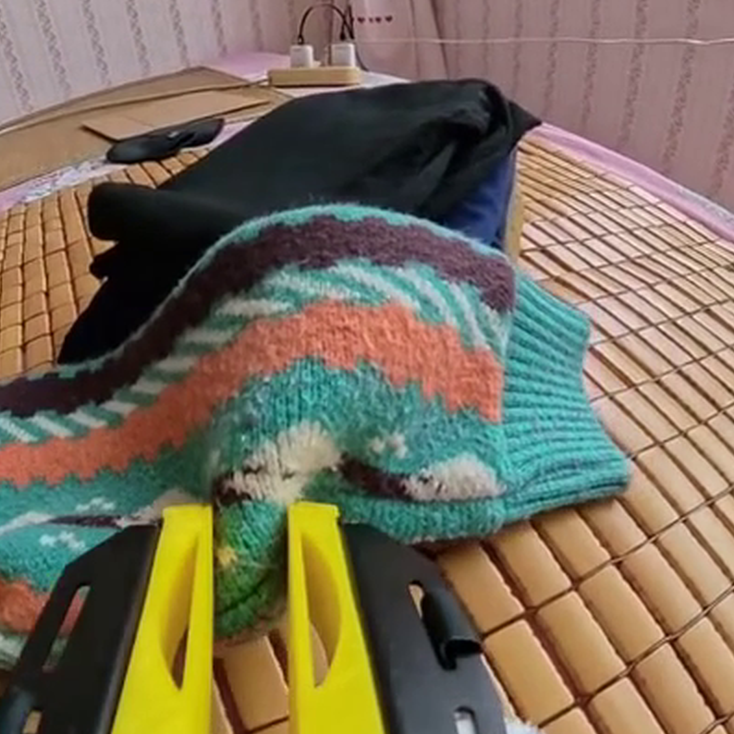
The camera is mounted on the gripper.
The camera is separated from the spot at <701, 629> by 7 in.
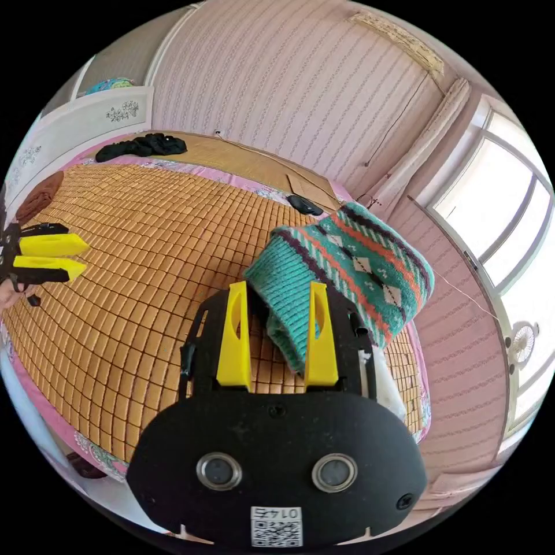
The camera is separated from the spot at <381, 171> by 52 in.
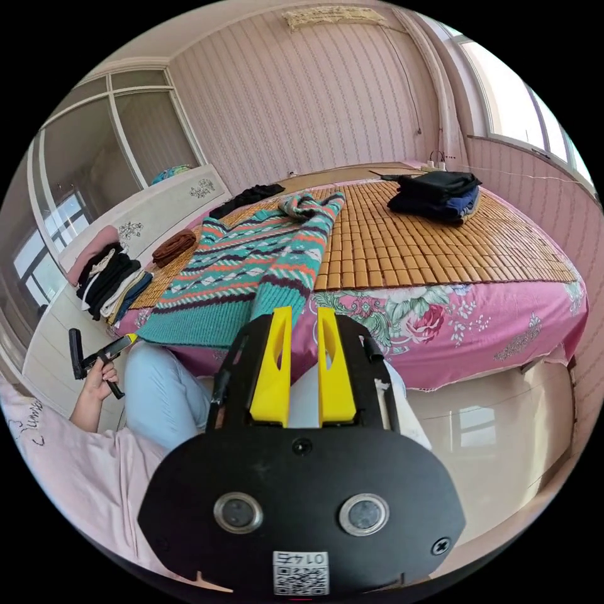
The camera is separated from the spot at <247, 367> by 3 in.
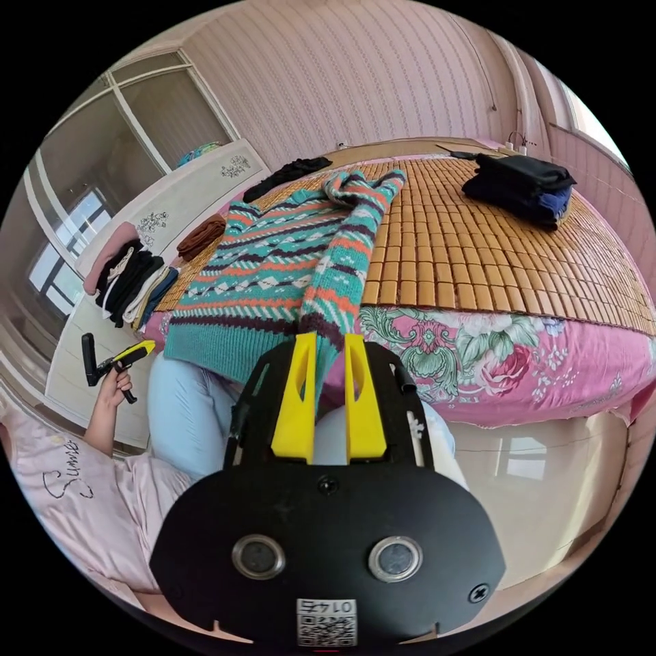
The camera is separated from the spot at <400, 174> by 16 in.
